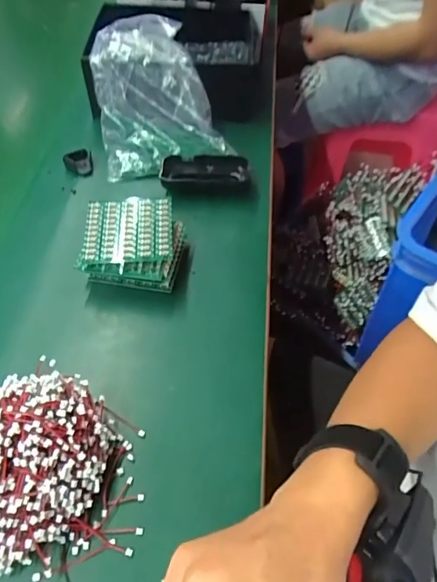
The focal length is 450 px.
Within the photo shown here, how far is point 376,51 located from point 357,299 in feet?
2.786

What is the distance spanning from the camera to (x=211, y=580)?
0.191m

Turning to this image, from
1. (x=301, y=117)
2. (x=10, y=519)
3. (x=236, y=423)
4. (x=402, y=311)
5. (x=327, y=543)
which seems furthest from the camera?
(x=301, y=117)

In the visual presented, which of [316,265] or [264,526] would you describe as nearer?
[264,526]

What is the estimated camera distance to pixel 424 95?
1.206 m

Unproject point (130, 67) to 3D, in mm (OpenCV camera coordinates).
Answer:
(-116, -293, 588)

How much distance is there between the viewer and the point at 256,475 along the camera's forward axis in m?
0.366

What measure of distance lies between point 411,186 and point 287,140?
39.5cm

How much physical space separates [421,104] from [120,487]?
1.262m

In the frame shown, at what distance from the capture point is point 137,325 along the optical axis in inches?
17.37

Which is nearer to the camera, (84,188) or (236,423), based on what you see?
(236,423)

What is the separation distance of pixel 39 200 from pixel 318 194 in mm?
688

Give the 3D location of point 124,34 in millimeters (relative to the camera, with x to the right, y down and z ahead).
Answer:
(-123, -335, 585)

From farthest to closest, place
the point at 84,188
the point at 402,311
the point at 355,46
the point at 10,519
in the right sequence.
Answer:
1. the point at 355,46
2. the point at 402,311
3. the point at 84,188
4. the point at 10,519

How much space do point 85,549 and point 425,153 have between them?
4.631 ft

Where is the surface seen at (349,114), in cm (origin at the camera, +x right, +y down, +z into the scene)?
(32.9, -44.2, 112.3)

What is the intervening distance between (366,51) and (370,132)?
0.730ft

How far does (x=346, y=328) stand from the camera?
92.2 centimetres

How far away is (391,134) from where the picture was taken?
4.138ft

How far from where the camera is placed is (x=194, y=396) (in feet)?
1.312

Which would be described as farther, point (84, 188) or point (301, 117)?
point (301, 117)

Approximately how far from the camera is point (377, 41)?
1.230 metres

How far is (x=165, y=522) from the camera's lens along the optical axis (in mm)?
338
